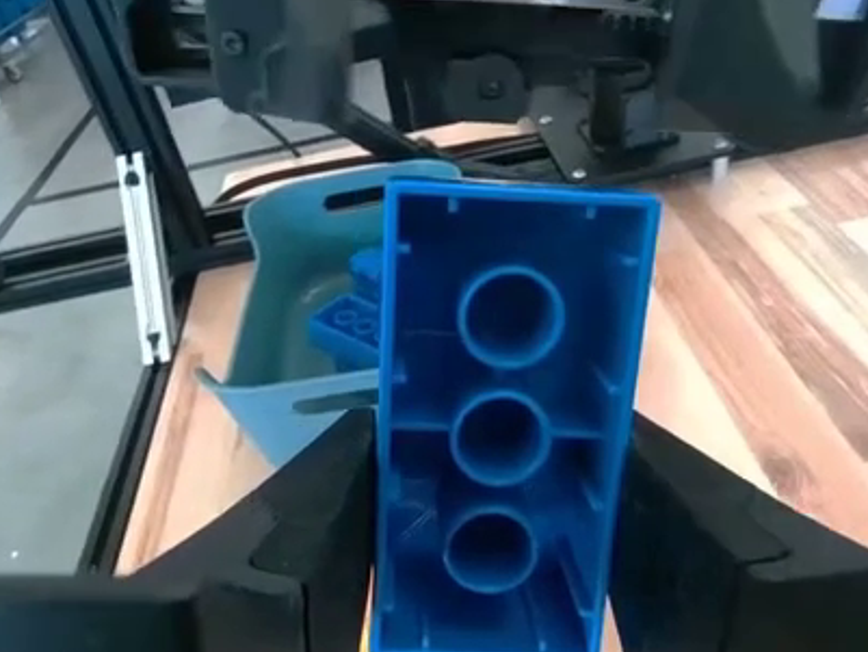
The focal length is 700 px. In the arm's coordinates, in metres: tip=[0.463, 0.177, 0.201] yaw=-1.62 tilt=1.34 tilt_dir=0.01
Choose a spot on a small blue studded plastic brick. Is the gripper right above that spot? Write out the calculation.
Small blue studded plastic brick: pixel (503, 445)
Where the gripper would land: (472, 437)
Gap right in the image ≈ 0.004 m
Gap up in the image ≈ -0.010 m
Image right, in the arm's axes = (cos(yaw), sin(yaw)) = (cos(-1.62), sin(-1.62)) = (-0.049, -0.999)
Image up, in the arm's axes = (-sin(yaw), cos(yaw)) = (0.999, -0.049)
Move = gap right * image right + gap up * image up = 0.004 * (-0.049, -0.999) + (-0.010) * (0.999, -0.049) = (-0.010, -0.004) m
Goal = tip + move = (0.463, 0.177) + (-0.010, -0.004) = (0.453, 0.173) m
Distance to move = sqrt((-0.010)^2 + (-0.004)^2) = 0.011 m
Lined up (within 0.02 m)? 0.011 < 0.02, so yes
